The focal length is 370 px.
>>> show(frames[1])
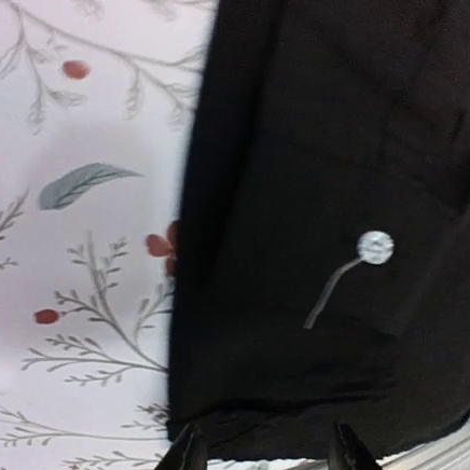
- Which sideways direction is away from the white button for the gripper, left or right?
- left
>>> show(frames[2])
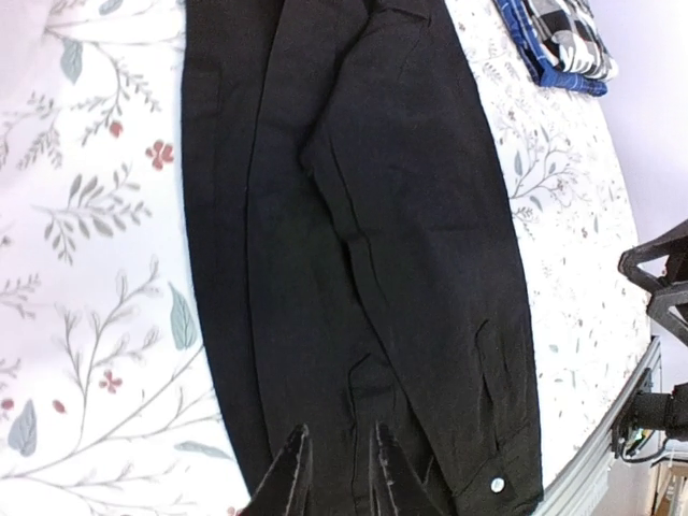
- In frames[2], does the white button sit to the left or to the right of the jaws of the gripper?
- right
